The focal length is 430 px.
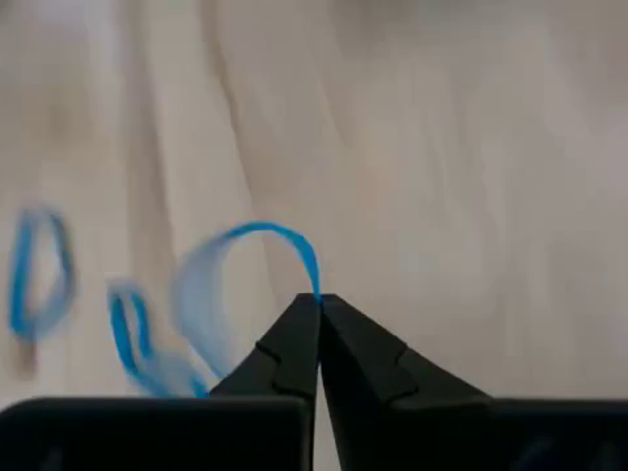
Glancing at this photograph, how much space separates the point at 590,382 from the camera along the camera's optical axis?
0.475 ft

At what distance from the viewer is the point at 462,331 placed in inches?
6.27

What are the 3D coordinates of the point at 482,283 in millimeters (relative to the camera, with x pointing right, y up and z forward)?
(61, -18, 162)

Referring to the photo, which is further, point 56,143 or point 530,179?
point 56,143

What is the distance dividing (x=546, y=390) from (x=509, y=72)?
122 mm

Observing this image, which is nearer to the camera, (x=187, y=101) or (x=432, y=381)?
(x=432, y=381)

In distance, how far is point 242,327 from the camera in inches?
7.26

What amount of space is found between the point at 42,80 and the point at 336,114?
0.214 meters

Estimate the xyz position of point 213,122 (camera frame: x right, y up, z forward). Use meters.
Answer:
(-0.053, 0.059, 0.217)

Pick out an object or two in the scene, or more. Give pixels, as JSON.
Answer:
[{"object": "blue rubber band", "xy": [247, 249]}]

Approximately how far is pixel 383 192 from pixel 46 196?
0.657ft

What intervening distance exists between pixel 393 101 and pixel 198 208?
10.4 centimetres

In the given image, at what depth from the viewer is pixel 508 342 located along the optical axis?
0.506 feet

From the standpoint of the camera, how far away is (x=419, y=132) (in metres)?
0.183

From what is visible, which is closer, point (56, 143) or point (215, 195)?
point (215, 195)

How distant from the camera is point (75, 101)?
0.255 meters

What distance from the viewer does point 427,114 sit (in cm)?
18.5

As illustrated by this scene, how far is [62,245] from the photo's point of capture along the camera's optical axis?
22.7cm
